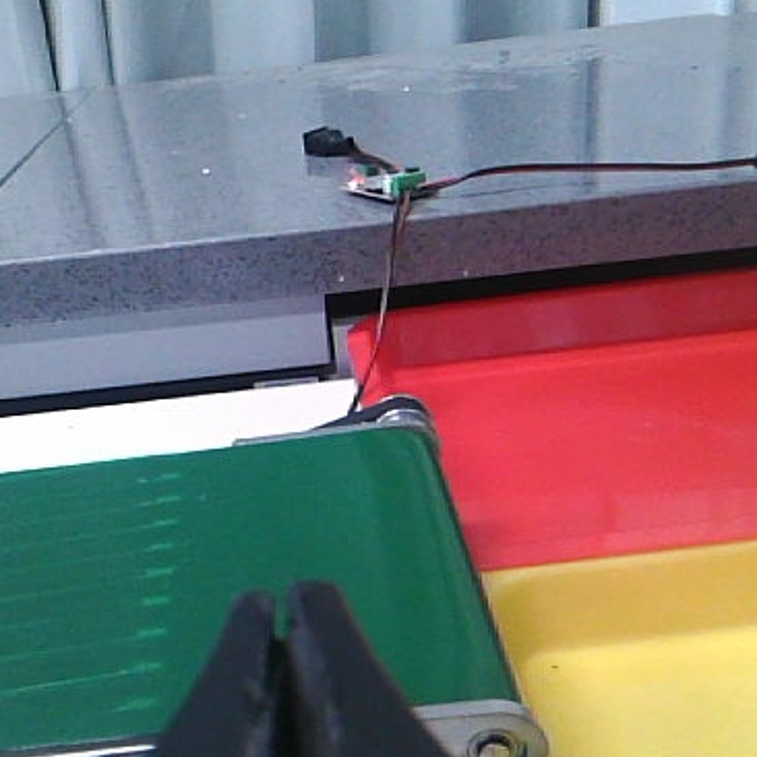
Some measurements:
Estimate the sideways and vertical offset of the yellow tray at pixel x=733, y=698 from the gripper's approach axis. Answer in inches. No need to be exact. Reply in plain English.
Aligning the claw with the yellow tray at pixel x=733, y=698 in the gripper's frame takes 6 in to the right and 6 in down.
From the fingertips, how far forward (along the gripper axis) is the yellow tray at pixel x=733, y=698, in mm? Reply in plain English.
To be level with the yellow tray at pixel x=733, y=698, the gripper must still advance 188 mm.
